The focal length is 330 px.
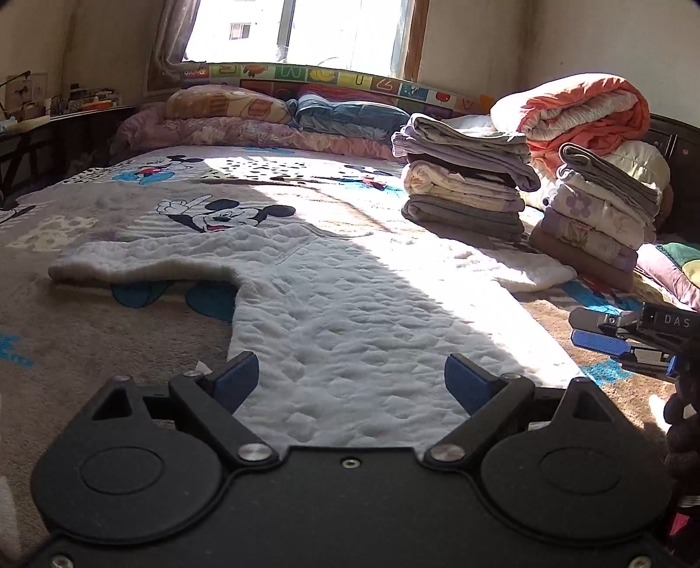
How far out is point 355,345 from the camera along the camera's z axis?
0.24m

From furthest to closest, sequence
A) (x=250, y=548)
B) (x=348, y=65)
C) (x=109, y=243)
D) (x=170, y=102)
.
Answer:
1. (x=348, y=65)
2. (x=170, y=102)
3. (x=109, y=243)
4. (x=250, y=548)

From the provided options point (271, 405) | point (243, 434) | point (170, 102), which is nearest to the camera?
point (243, 434)

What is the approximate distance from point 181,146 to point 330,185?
79.9cm

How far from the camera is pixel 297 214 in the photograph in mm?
509

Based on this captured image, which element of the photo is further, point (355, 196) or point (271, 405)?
point (355, 196)

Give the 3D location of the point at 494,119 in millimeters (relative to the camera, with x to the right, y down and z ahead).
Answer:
(613, -700, 1185)

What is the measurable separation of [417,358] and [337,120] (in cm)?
122.6

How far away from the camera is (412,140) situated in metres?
0.52

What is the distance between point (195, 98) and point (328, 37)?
2.811ft

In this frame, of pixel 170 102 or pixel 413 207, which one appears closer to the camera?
pixel 413 207

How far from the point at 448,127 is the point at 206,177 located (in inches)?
21.22

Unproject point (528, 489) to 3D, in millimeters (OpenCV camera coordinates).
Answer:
(32, 38, 45)

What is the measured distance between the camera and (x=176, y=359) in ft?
0.67

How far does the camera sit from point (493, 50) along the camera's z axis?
149.7cm

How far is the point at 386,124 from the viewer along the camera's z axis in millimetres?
1273

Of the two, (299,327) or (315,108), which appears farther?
(315,108)

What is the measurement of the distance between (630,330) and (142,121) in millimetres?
1688

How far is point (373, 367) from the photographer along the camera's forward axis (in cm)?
22.2

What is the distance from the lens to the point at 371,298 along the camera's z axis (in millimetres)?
295

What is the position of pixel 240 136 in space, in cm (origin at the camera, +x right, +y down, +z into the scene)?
(-44.2, -57.8, 115.2)

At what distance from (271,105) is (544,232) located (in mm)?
1188

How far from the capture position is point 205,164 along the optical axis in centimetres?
83.0
